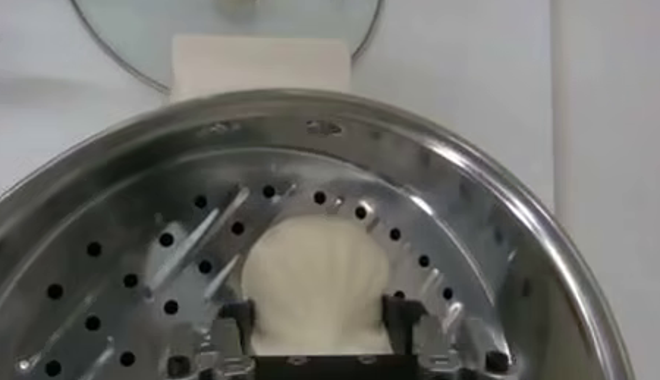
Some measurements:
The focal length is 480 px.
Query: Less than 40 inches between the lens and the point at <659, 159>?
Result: Yes.
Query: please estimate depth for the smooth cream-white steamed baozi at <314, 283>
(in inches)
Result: ~9.0 inches.
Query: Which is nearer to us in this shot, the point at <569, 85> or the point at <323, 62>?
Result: The point at <323, 62>.
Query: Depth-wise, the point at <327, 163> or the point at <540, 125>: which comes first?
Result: The point at <327, 163>.
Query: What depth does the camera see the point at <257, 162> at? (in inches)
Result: ~9.8 inches.
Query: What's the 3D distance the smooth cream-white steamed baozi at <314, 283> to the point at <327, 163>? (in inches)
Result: ~2.6 inches.
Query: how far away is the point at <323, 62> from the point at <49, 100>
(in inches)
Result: ~10.0 inches.
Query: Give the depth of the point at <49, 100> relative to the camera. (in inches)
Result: ~14.0 inches.
